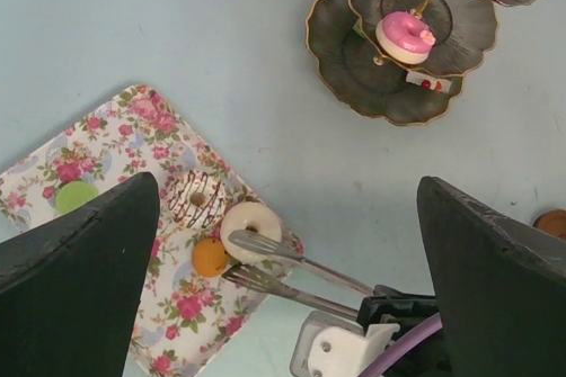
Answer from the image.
1. Find the true width of the pink doughnut.
A: 0.189 m
B: 0.065 m
C: 0.111 m
D: 0.323 m
B
2. Tell me how far into the scene the pink doughnut sits, measured from the camera.
A: 0.308 m
B: 0.554 m
B
3. Work out how far the floral cloth is from the camera's viewpoint.
A: 0.328 m
B: 1.020 m
C: 0.578 m
C
4. What's the length of the vector from the floral cloth seen at <130, 140> to the pink doughnut seen at <405, 36>?
A: 0.634 m
B: 0.345 m
B
